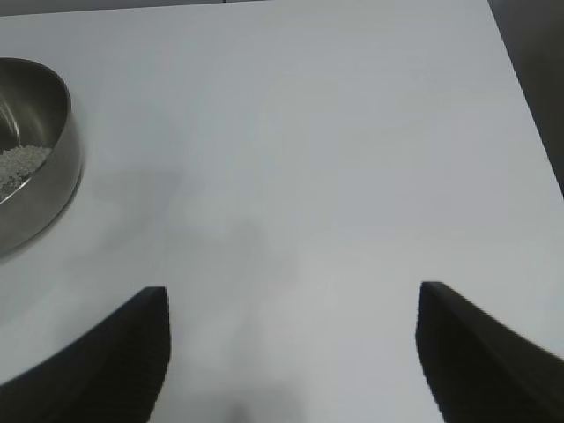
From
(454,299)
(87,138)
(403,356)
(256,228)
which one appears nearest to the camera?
(454,299)

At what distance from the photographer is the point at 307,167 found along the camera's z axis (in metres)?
0.437

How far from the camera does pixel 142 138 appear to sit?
0.467 m

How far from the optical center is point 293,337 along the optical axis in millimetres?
337

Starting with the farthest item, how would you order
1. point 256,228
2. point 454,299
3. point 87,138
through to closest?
point 87,138 → point 256,228 → point 454,299

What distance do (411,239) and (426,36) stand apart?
0.280 metres

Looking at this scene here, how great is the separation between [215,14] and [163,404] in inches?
18.59

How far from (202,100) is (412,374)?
0.344m

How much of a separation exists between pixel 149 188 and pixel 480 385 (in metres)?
0.382

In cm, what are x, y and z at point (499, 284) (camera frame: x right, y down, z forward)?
(16.9, 6.5, 35.9)

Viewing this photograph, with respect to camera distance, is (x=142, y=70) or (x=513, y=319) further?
(x=142, y=70)

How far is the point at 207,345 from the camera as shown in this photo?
335mm

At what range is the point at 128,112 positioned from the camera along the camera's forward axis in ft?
1.611

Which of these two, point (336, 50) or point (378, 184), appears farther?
point (336, 50)

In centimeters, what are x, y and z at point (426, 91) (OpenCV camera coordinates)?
(15.1, -11.9, 48.8)

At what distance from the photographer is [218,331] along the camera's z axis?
34.1cm

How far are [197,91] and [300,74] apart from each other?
11.7cm

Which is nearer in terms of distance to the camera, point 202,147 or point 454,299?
point 454,299

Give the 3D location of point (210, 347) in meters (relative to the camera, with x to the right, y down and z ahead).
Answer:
(-0.055, 0.107, 0.334)

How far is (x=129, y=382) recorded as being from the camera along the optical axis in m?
0.095

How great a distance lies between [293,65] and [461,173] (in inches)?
8.87

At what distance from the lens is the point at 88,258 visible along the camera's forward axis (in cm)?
38.3

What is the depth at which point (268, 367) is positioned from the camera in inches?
12.78
